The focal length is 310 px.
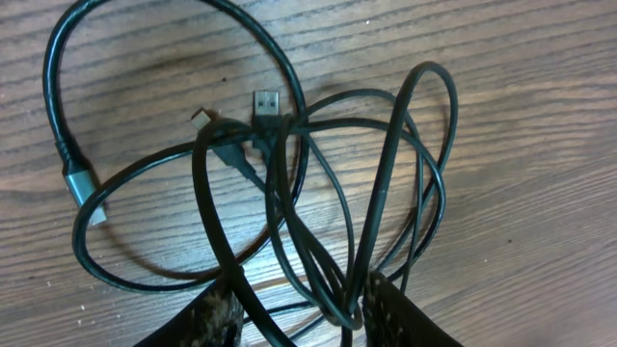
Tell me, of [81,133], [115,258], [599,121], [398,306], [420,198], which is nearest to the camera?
[398,306]

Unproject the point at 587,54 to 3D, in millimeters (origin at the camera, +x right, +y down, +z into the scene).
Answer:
(185, -80, 207)

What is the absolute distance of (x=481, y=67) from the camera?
0.623 ft

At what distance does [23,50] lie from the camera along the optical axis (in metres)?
0.130

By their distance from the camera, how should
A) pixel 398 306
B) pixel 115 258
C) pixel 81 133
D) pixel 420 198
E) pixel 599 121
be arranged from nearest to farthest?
1. pixel 398 306
2. pixel 81 133
3. pixel 115 258
4. pixel 420 198
5. pixel 599 121

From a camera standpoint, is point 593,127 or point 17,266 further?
point 593,127

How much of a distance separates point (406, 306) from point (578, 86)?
0.781ft

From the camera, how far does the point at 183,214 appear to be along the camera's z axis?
0.573ft

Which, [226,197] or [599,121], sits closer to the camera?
[226,197]

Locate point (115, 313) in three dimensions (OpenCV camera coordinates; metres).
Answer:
(-0.117, 0.084, 0.186)

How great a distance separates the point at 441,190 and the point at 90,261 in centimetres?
21.4

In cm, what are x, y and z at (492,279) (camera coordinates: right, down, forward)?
(15.7, 9.0, 26.8)

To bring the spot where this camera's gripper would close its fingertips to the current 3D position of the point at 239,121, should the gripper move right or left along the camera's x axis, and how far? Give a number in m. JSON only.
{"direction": "left", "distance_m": 0.035}

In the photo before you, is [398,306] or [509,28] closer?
[398,306]

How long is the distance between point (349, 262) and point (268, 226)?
0.236 feet

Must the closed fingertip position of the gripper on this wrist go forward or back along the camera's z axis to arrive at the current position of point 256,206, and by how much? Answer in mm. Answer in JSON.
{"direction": "forward", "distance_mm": 90}

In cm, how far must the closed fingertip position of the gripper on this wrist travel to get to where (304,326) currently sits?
15.6

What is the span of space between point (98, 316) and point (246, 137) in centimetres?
14.1

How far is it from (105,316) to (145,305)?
0.023 meters

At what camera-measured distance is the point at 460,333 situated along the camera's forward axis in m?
0.285

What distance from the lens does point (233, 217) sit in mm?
183

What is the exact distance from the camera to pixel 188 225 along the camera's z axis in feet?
0.583

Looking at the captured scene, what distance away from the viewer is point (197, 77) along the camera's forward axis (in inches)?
5.96

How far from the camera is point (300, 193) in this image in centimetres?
18.9

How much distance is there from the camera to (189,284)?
7.51 inches

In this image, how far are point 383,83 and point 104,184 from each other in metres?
0.157

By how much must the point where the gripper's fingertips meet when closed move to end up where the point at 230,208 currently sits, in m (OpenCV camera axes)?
(-0.044, -0.014, 0.085)
